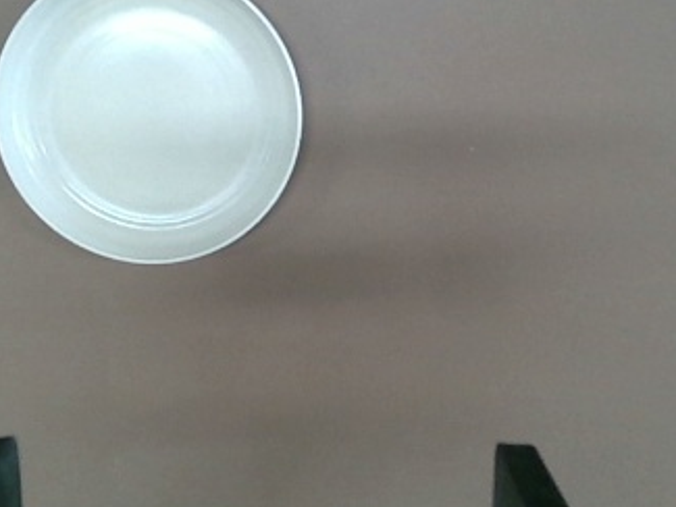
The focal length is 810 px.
I need to know if the beige plate at column 146, row 111 is closer than 40cm to the camera. True or false? Answer: false
I need to know if point column 535, row 254 is closer than 80cm to the camera. True or false? Answer: true
I need to know if point column 581, row 474 is closer than 130cm to the camera. True or false? Answer: true
